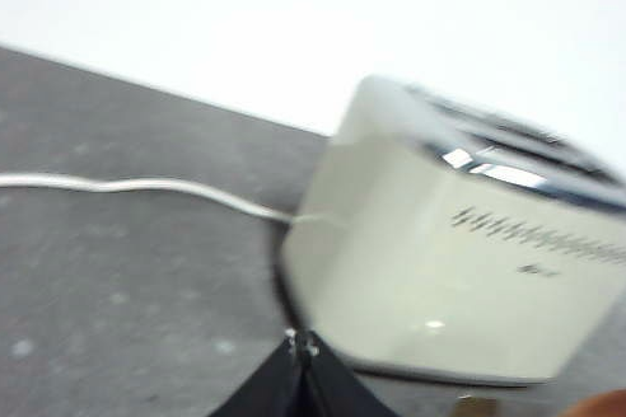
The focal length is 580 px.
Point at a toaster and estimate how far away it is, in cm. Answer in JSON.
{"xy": [461, 246], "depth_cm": 36.1}
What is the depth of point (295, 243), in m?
0.461
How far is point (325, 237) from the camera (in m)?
0.413
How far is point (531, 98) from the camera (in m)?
0.947
